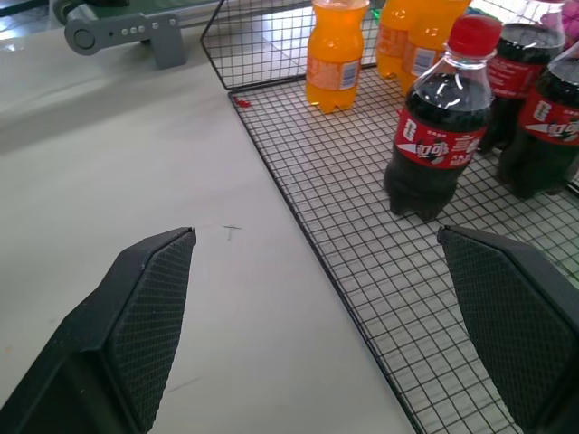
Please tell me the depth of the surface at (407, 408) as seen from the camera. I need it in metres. 0.211 metres from the camera.
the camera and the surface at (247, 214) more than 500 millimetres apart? no
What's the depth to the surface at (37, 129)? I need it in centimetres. Its depth is about 40.0 centimetres.
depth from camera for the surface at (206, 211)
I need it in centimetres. The camera is 31.8 centimetres from the surface at (206, 211).
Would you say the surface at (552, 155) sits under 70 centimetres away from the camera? yes
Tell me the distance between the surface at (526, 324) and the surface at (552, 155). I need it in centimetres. approx 30.1 centimetres
